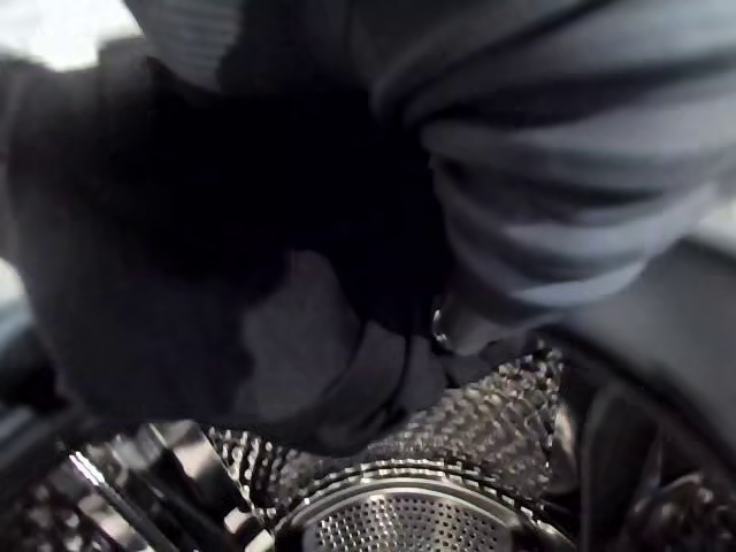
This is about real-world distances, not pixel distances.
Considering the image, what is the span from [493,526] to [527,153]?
0.601 meters

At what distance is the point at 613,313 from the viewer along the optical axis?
0.097 metres

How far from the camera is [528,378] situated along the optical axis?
0.480m

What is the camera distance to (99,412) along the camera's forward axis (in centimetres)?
10.4

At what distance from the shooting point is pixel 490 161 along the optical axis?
0.061 m

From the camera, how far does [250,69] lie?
2.95 inches

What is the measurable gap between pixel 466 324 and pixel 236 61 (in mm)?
82

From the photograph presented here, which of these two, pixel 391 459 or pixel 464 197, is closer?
pixel 464 197

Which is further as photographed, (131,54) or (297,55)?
(131,54)

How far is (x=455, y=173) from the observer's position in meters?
0.068

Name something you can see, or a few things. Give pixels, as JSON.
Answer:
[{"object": "grey striped garment", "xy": [575, 171]}, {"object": "perforated steel drum", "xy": [401, 519]}]

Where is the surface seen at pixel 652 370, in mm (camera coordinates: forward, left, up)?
(105, -80, -21)

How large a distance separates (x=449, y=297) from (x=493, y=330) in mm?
15

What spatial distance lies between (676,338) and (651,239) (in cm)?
5.0

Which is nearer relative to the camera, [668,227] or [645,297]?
[668,227]

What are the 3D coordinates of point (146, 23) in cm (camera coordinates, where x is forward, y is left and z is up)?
(7.0, 4.5, 5.3)

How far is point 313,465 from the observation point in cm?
55.7

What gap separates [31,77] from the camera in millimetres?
107
